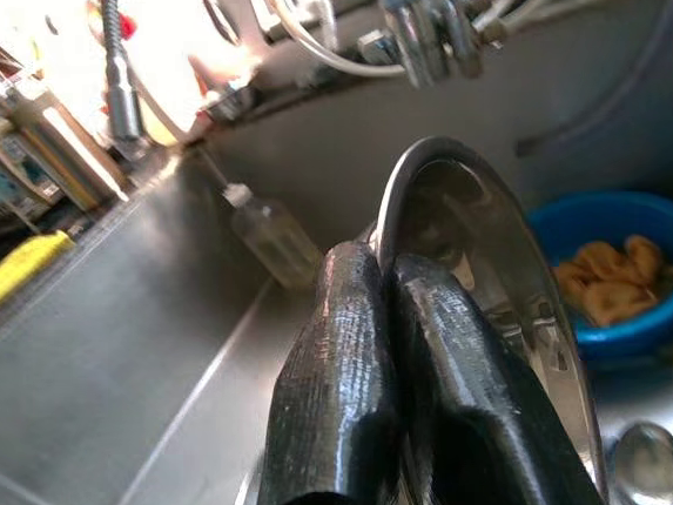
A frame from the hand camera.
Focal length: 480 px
**Question:** The surface at (0,332): less than 1000 mm from camera? Answer in JSON.
**Answer:** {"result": true}

**Question:** What distance separates the surface at (626,211) from the surface at (0,332)? Answer in mm. Answer in JSON.
**Answer:** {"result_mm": 564}

**Question:** Please compute the straight-line distance between the surface at (331,368) and the surface at (647,492). Answer in mm. Answer in JSON.
**Answer:** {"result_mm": 311}

